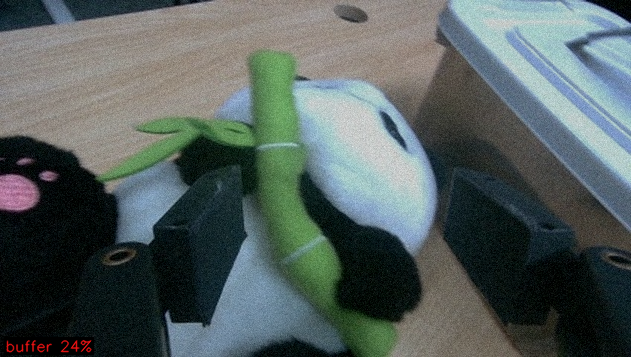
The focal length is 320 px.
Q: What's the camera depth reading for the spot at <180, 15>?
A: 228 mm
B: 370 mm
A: B
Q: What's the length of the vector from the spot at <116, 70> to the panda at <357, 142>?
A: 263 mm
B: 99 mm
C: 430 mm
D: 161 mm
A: A
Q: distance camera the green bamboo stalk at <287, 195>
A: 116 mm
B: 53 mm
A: A
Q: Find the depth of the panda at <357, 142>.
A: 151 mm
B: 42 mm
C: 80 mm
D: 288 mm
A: A
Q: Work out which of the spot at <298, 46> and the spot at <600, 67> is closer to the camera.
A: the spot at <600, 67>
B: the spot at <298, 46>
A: A
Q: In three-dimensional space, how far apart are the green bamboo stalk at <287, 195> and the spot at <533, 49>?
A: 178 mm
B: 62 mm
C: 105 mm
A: A
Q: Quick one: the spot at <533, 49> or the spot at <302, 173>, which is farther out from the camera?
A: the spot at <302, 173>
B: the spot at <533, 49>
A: B
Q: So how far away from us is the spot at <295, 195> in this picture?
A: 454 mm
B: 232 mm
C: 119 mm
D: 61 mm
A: C
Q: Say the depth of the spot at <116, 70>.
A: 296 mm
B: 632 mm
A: A
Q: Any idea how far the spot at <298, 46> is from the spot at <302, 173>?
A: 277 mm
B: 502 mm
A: A
